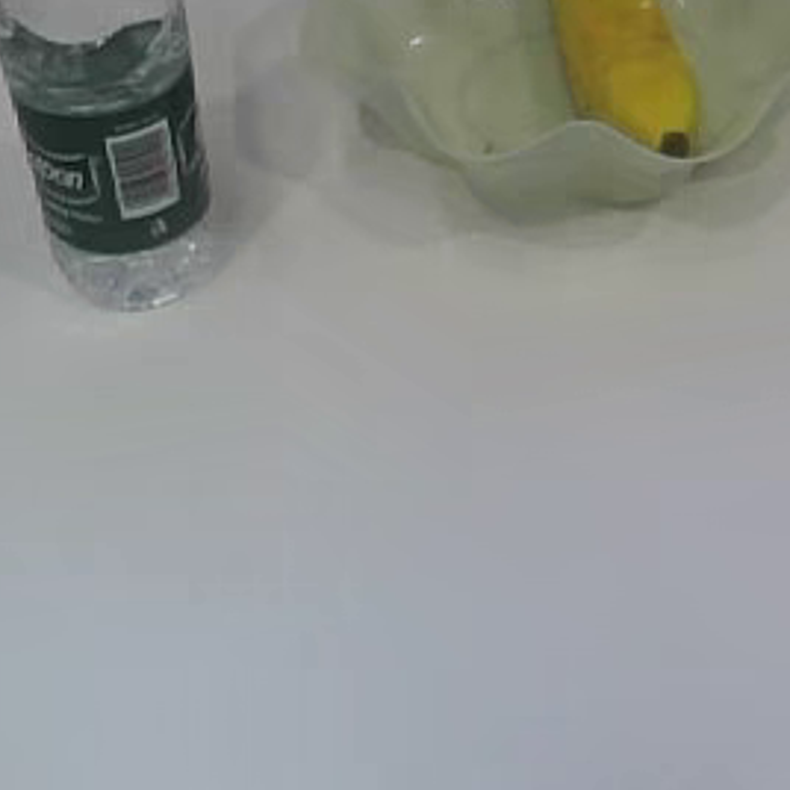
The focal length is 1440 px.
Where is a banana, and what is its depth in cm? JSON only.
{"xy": [626, 69], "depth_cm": 50.6}
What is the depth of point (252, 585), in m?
0.432
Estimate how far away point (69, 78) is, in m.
0.441
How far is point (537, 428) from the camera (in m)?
0.460
